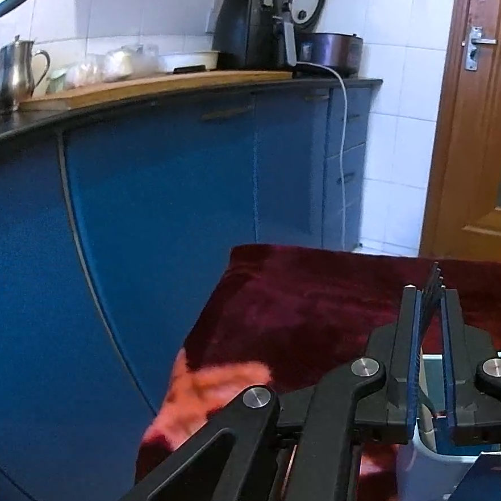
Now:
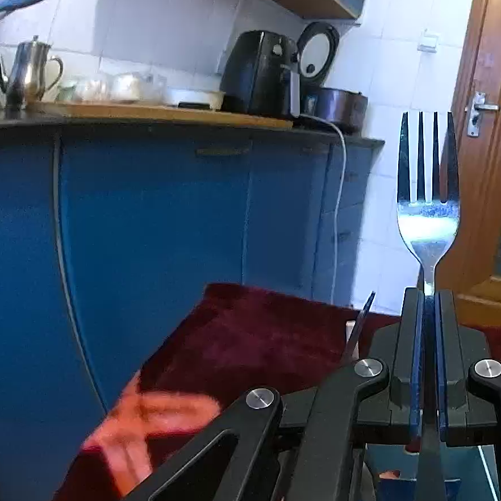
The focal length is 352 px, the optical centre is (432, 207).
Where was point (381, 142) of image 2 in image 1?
[379, 81]
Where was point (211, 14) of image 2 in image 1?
out of view
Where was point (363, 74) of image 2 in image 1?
[356, 14]
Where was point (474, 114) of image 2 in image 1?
[472, 48]
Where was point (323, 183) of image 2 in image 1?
[326, 128]
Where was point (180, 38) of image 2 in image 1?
[166, 5]
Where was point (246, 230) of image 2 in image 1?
[256, 185]
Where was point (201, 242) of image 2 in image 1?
[215, 204]
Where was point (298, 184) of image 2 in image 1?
[302, 132]
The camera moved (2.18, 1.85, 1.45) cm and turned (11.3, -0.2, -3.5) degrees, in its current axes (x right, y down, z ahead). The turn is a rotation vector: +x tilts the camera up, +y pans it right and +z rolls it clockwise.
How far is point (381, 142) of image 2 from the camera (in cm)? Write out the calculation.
Match in image 1: (379, 81)
Lens distortion: too large to triangulate
Depth ≈ 143.8 cm
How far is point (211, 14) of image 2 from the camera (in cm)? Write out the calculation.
Match in image 1: out of view, so can't triangulate
Depth ≈ 90.5 cm
